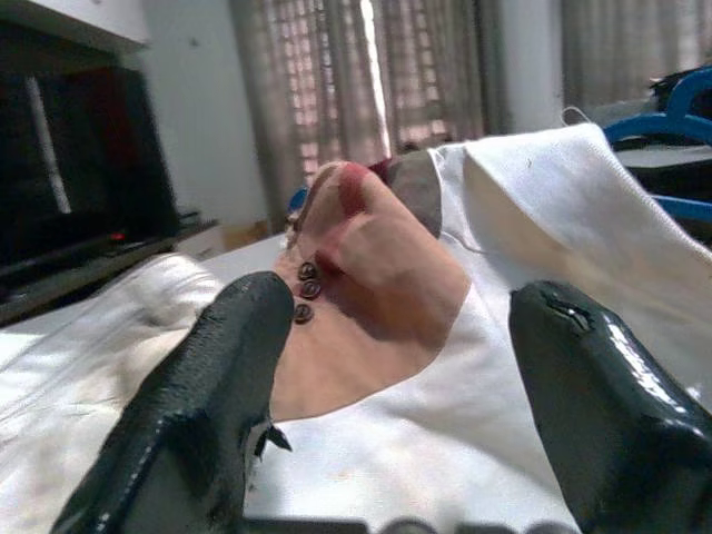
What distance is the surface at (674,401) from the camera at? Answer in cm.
around 6.0 cm
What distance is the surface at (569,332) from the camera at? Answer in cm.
around 7.6 cm
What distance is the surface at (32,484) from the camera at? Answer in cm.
around 18.9 cm
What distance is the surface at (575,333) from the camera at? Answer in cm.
around 7.4 cm
